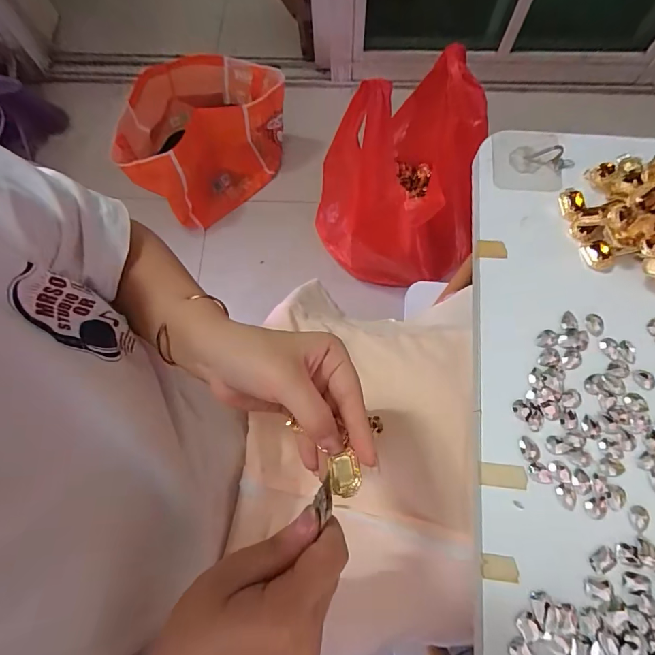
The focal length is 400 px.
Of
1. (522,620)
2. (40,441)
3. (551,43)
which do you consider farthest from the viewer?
(551,43)

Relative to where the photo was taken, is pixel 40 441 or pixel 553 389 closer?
pixel 40 441

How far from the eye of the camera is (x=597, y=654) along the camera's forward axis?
25.2 cm

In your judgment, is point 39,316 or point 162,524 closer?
point 39,316

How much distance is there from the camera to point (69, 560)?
0.735 feet

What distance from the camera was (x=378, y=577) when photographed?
1.110ft

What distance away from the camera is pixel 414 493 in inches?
13.80

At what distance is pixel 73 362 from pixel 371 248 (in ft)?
1.901

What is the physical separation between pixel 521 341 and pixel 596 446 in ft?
0.291

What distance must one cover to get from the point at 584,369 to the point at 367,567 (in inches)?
9.32

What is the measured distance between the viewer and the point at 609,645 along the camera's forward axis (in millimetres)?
253

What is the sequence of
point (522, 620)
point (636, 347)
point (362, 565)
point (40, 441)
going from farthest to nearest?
1. point (362, 565)
2. point (636, 347)
3. point (522, 620)
4. point (40, 441)

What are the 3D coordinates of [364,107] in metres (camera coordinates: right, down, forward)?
(0.057, -0.337, 0.618)

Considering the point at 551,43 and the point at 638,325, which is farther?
the point at 551,43

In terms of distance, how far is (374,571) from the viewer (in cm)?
33.8

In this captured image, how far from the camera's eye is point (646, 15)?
853mm

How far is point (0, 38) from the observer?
3.101ft

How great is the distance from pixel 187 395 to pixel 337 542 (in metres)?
0.195

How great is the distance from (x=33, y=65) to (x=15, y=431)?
1.224m

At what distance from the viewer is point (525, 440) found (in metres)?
0.292

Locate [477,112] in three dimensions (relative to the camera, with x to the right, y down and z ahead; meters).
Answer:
(0.219, -0.313, 0.589)

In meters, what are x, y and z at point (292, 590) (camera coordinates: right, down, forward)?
(-0.017, 0.130, 0.199)

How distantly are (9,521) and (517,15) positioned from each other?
1.151 meters
